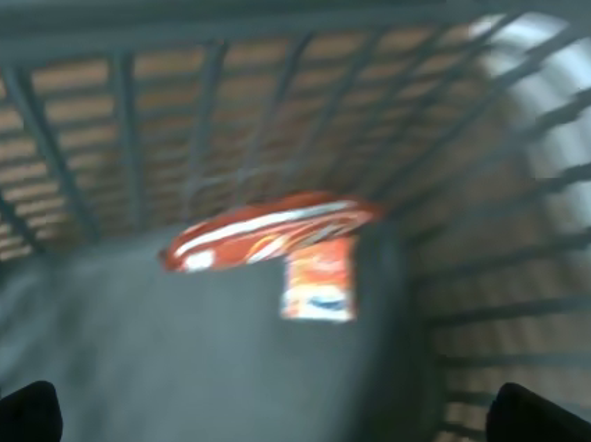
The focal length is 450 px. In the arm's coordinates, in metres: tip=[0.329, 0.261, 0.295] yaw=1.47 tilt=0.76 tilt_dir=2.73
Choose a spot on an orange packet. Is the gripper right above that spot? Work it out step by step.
Orange packet: at (319, 293)
Where the gripper would land: (170, 379)
Gap right in the picture ≈ 0.107 m
Gap up in the picture ≈ 0.066 m
Picture right, in the arm's axes = (cos(yaw), sin(yaw)) = (cos(1.47), sin(1.47)) = (0.101, 0.995)
Picture up, in the arm's axes = (-sin(yaw), cos(yaw)) = (-0.995, 0.101)
Move = gap right * picture right + gap up * picture up = 0.107 * (0.101, 0.995) + 0.066 * (-0.995, 0.101) = (-0.055, 0.113) m
Goal = tip + move = (0.329, 0.261) + (-0.055, 0.113) = (0.274, 0.374) m
Length of the move = sqrt((-0.055)^2 + 0.113^2) = 0.126 m
Lined up (within 0.02 m)? 0.126 >= 0.02, so no
